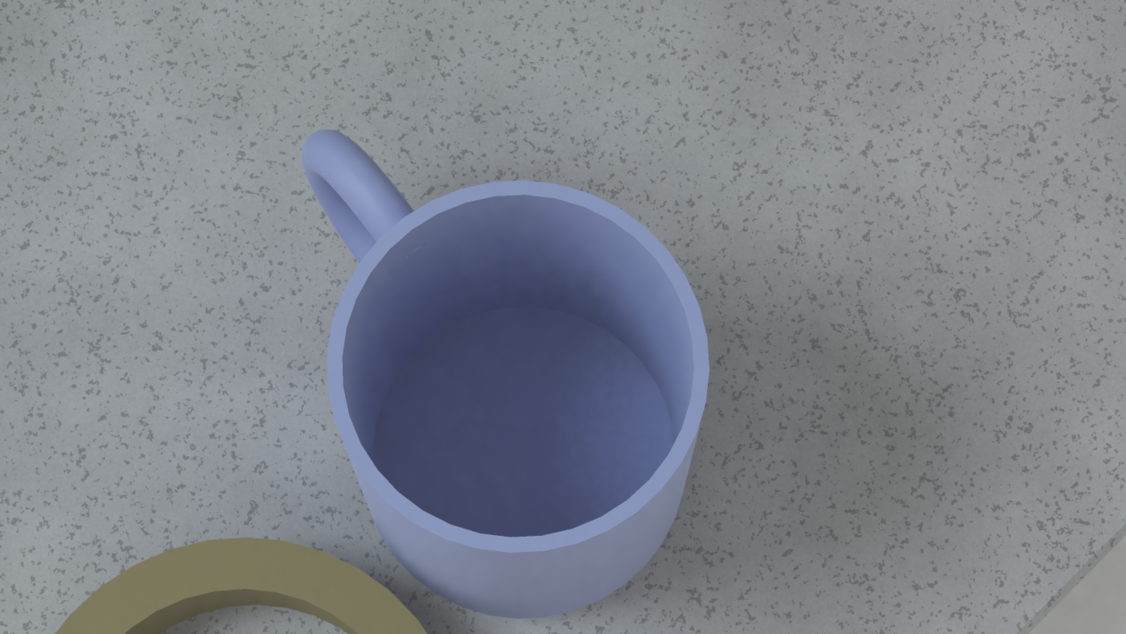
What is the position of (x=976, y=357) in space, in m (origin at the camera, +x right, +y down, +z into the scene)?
(0.096, 0.009, 0.609)

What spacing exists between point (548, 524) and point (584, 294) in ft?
0.17

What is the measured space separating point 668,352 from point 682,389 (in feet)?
0.04

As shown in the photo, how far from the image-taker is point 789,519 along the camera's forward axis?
1.968 ft

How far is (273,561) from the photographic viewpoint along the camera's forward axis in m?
0.57

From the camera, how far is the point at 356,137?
0.62m

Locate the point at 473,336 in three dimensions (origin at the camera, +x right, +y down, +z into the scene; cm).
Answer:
(-2.1, 0.5, 60.6)

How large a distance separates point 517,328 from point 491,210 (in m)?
0.08

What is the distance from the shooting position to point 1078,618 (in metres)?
1.42

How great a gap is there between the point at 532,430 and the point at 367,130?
0.273 ft

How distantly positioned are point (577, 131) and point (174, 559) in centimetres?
14.0

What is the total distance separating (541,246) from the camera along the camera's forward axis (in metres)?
0.56

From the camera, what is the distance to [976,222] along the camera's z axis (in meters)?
0.62

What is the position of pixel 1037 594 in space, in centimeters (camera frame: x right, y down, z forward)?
(10.8, 6.3, 59.6)

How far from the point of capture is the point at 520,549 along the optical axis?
1.658ft

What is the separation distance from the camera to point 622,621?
1.949ft

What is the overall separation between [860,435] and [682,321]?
94mm

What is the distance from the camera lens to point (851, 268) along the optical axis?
0.61m
